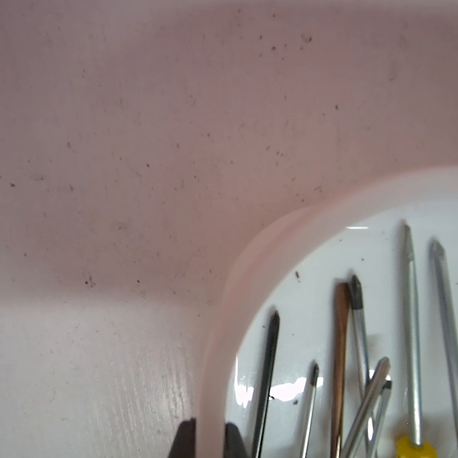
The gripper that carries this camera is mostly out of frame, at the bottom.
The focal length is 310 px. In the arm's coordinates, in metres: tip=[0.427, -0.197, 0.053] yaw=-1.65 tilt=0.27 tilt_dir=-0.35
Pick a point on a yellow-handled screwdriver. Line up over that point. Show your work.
Yellow-handled screwdriver: pixel (416, 453)
Spot straight below the gripper: (196, 372)
Error right in the picture: about 0.097 m
Error up in the picture: about -0.036 m
Picture right, in the arm's axes = (cos(yaw), sin(yaw)) = (cos(-1.65), sin(-1.65)) = (-0.079, -0.997)
Picture up, in the arm's axes = (-sin(yaw), cos(yaw)) = (0.997, -0.079)
Move = error right * picture right + error up * picture up = 0.097 * (-0.079, -0.997) + (-0.036) * (0.997, -0.079) = (-0.044, -0.094) m
Target = tip + move = (0.427, -0.197) + (-0.044, -0.094) = (0.383, -0.291) m
Length of the move = sqrt((-0.044)^2 + (-0.094)^2) = 0.104 m
Lined up already (within 0.02 m)? 0.104 >= 0.02, so no
